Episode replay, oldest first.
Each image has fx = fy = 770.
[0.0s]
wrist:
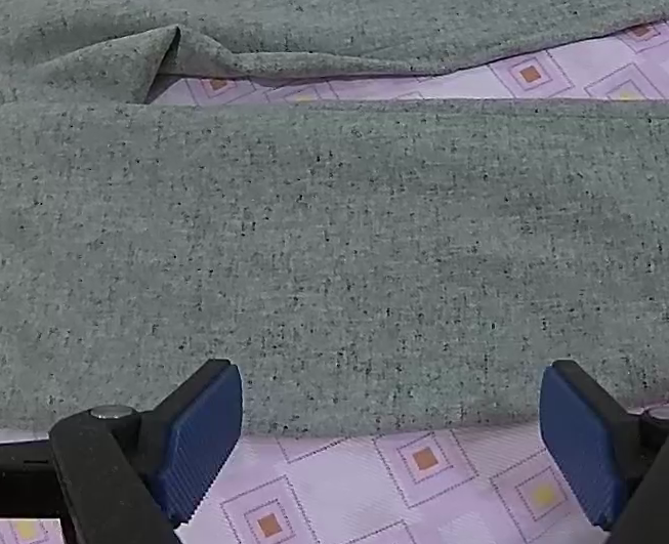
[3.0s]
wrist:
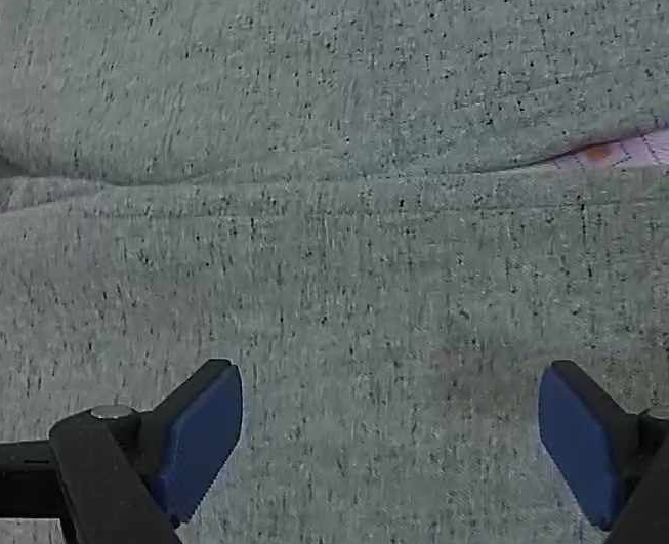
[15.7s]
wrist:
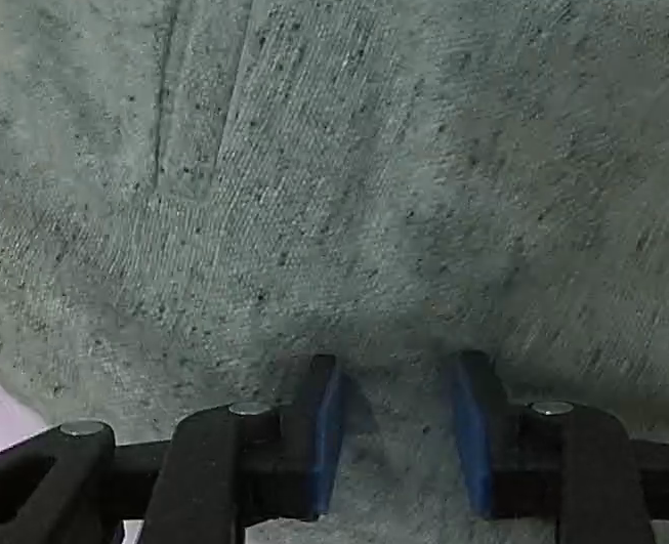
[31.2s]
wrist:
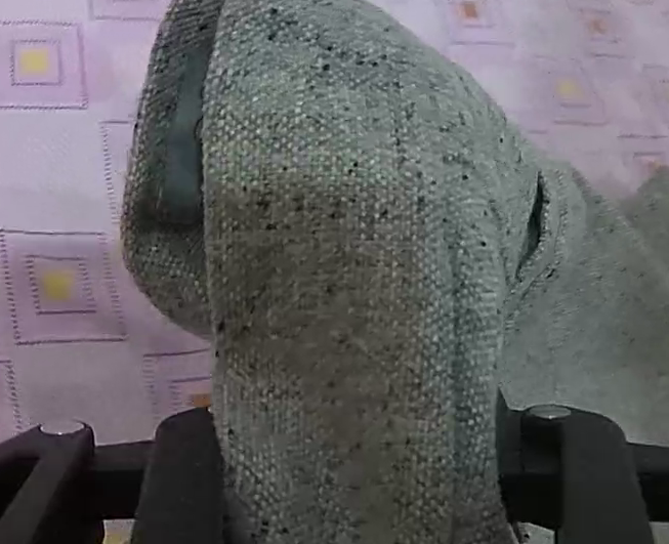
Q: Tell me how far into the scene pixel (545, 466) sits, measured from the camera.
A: 0.097 metres.
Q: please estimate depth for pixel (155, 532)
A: 0.076 metres.
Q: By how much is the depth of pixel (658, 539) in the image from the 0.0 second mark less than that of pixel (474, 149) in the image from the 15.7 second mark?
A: 0.070 metres.
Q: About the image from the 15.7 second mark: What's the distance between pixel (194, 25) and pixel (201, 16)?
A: 0.002 metres.
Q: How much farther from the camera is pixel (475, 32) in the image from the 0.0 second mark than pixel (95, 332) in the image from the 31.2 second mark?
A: 0.180 metres.
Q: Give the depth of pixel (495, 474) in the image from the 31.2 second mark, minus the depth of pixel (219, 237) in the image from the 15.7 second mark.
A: -0.053 metres.
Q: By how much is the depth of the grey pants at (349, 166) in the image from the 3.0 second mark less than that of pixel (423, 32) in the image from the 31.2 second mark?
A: 0.046 metres.
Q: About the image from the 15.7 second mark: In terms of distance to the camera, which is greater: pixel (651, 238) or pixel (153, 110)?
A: Pixel (153, 110).
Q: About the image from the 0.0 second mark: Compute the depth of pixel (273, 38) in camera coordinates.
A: 0.423 metres.
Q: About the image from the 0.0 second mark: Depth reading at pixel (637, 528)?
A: 0.073 metres.
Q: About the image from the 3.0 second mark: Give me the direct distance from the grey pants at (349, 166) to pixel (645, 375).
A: 0.127 metres.
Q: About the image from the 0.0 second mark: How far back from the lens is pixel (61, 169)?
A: 0.398 metres.
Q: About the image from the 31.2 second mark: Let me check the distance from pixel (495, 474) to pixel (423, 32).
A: 0.256 metres.
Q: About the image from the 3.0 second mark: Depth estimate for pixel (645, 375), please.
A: 0.211 metres.
